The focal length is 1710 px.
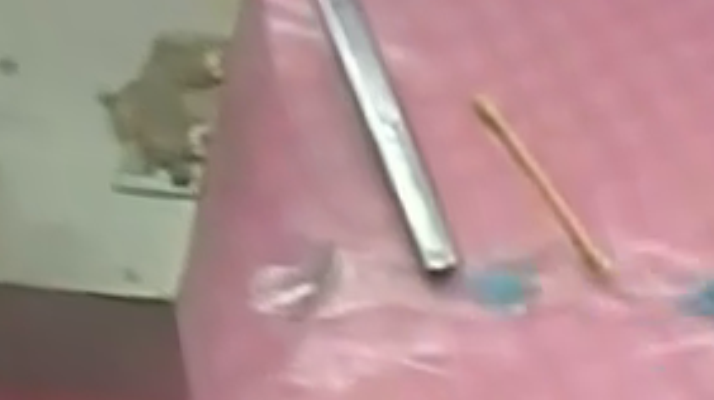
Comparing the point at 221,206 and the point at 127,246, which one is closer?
the point at 127,246

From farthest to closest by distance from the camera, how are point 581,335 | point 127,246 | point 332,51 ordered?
point 332,51
point 581,335
point 127,246

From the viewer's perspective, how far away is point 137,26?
0.454m

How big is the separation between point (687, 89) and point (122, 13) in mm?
167

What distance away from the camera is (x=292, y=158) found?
1.635ft

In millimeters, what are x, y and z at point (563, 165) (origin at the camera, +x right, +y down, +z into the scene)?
(60, -10, 491)

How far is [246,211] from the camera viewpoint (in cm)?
49.6

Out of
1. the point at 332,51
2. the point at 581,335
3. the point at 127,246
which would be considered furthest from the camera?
the point at 332,51

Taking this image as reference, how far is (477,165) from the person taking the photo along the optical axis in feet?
1.599

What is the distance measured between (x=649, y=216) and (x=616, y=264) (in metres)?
0.021

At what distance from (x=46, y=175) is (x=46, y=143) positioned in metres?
0.010

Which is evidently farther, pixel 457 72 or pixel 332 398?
pixel 457 72

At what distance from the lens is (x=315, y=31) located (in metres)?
0.518

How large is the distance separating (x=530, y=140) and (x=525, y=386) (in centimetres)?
8.1

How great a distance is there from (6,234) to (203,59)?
0.066 meters

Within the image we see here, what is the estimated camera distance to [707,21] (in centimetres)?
51.9

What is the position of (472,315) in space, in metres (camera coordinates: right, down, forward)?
(0.031, 0.031, 0.464)

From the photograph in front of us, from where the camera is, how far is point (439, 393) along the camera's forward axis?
44.6 centimetres

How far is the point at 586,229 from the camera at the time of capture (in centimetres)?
48.0

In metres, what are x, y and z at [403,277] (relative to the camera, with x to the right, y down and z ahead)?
(0.013, 0.021, 0.472)

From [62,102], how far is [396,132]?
3.81 inches

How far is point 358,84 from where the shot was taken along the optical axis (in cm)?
50.0
